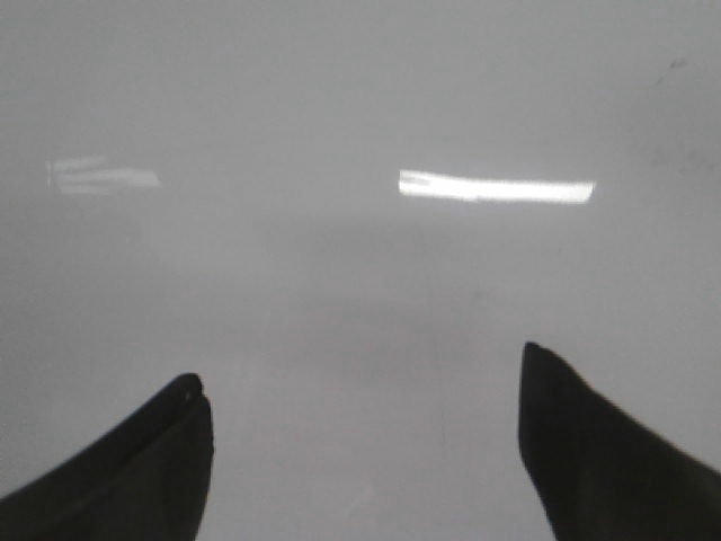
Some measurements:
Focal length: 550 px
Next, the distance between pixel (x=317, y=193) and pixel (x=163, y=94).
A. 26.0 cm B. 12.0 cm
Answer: B
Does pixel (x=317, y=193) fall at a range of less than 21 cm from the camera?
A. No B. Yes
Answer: A
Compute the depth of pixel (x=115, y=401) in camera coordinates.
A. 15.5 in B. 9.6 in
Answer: A
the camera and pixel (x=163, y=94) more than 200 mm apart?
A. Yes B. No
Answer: A
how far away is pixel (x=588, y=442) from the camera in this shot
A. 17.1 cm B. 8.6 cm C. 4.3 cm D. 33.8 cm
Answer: B
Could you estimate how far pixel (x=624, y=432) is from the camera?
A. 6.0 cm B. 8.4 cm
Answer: B
